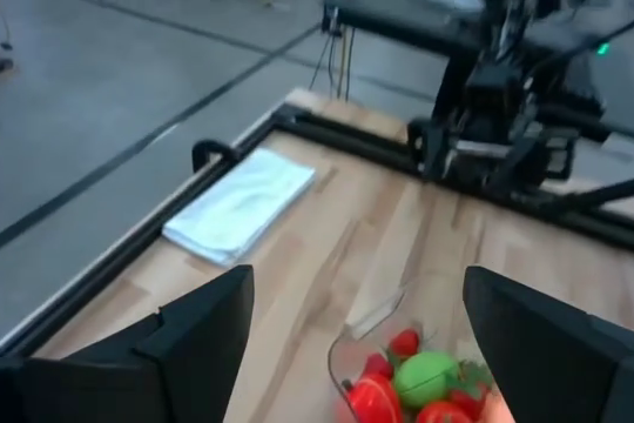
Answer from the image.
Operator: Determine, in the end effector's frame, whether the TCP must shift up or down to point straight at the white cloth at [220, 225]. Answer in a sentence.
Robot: Shift down.
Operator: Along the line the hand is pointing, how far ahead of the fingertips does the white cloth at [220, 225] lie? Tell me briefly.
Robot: About 393 mm along the axis.
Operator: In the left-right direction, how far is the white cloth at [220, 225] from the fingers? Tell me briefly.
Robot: Best guess: 158 mm left.
